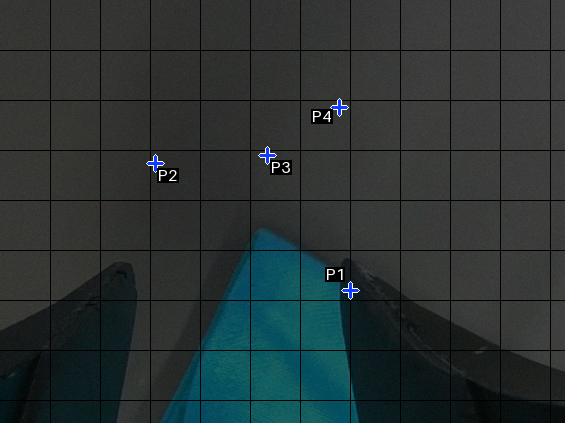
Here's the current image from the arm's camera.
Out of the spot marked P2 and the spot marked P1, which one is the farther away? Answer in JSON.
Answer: {"result": "spot marked P2"}
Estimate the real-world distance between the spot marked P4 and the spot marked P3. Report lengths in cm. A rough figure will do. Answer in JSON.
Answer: {"result_cm": 4}
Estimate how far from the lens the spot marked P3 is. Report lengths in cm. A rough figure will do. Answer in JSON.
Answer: {"result_cm": 22}
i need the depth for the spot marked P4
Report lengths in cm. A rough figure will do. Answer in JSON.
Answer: {"result_cm": 22}
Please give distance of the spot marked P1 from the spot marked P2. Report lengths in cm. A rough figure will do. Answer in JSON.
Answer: {"result_cm": 11}
